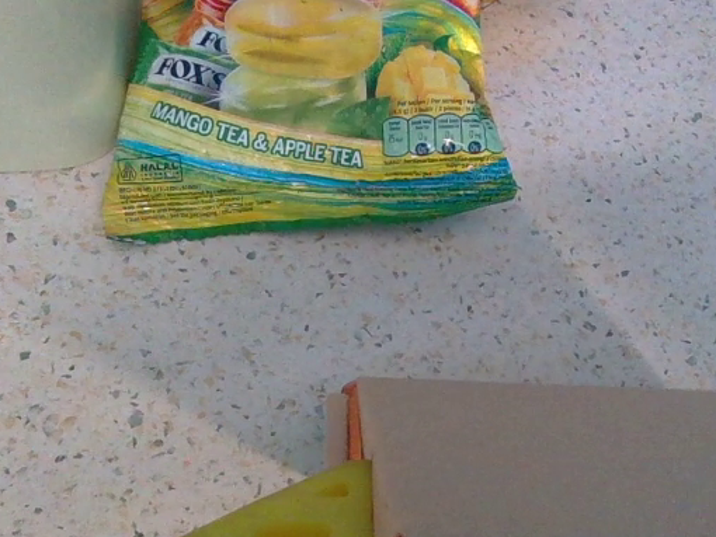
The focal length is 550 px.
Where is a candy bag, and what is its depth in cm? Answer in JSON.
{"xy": [305, 94], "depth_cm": 17.3}
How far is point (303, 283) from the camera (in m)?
0.185
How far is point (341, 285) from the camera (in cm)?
18.7
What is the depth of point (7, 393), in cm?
15.9
